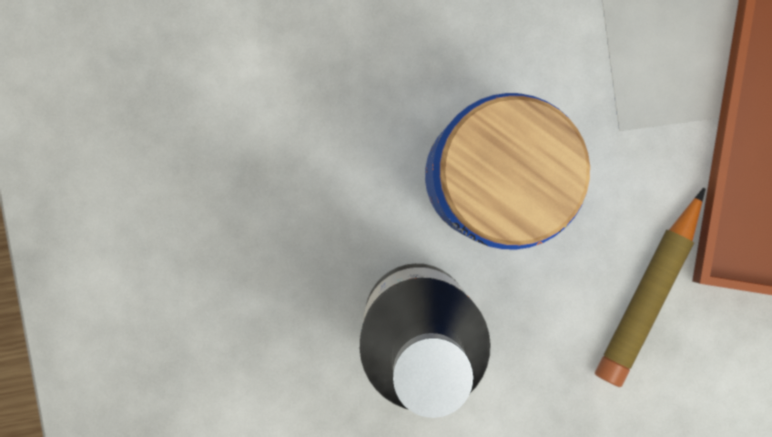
The range from the camera to the bottle seen at (423,340) is 0.443 m.
From where the picture was taken, the jar seen at (508,171) is about 0.532 m away.
The direct distance between the jar seen at (508,171) and the bottle seen at (423,340) works out to 0.119 m.
From the viewpoint of this photo, the marker seen at (649,296) is 0.657 m away.
Going straight from the spot at pixel (114,264) to the marker seen at (649,296) covers 0.304 m.
distance from the spot at pixel (440,224) to the spot at pixel (474,135) is roughly 0.148 m
